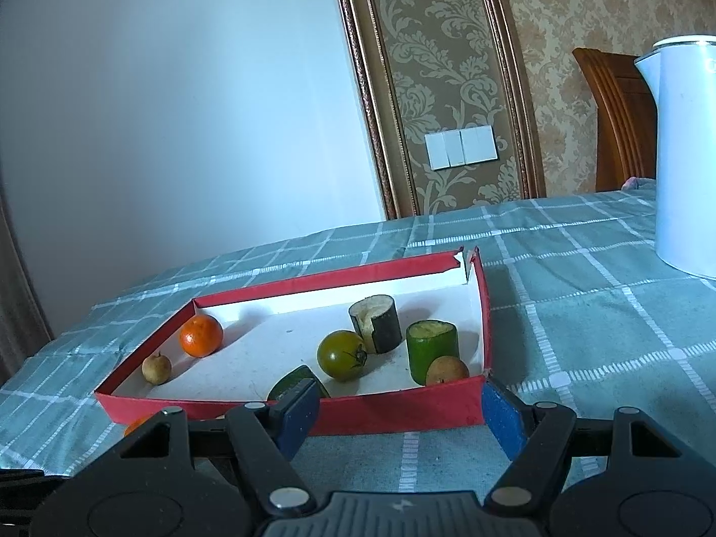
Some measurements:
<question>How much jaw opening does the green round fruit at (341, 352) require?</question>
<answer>35 millimeters</answer>
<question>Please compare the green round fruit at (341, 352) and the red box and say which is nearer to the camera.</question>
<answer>The green round fruit</answer>
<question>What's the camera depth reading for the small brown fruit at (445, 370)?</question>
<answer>211 millimeters</answer>
